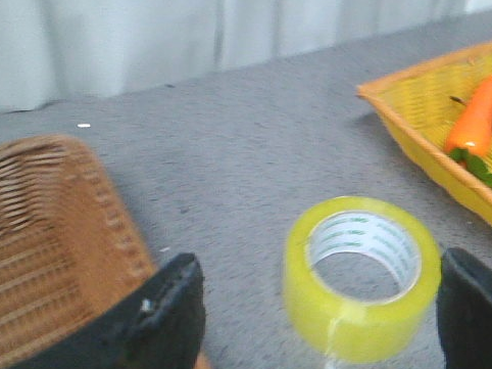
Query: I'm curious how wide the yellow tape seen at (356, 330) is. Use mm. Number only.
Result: 100
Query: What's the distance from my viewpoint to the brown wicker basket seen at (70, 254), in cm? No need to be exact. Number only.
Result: 36
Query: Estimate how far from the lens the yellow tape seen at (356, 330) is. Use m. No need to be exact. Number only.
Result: 0.32
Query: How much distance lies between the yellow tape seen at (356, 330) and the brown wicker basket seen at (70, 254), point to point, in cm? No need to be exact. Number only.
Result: 21
